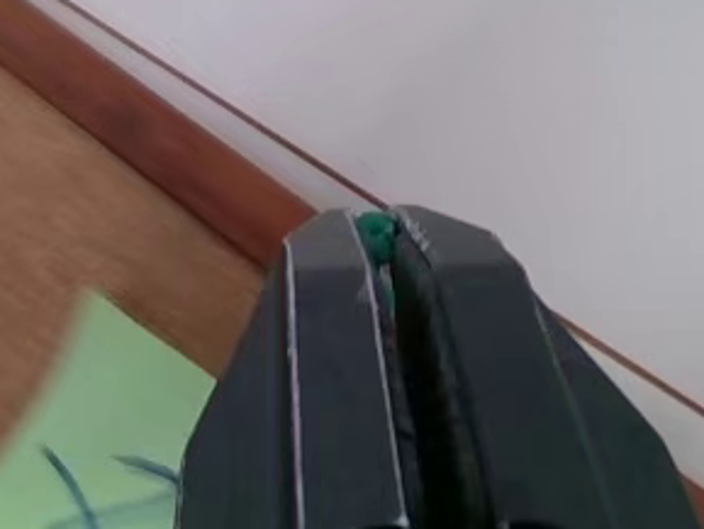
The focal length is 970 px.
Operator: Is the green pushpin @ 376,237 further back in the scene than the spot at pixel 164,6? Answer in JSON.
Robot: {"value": false}
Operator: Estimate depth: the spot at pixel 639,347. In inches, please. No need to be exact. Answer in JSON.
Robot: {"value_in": 8}
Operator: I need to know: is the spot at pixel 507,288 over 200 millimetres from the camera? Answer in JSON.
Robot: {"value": false}
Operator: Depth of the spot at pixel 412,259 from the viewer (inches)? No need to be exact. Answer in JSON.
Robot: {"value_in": 3}
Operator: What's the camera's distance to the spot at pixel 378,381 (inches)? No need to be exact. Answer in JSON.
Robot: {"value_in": 3}
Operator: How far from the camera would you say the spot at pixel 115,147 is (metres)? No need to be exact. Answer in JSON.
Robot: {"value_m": 0.22}
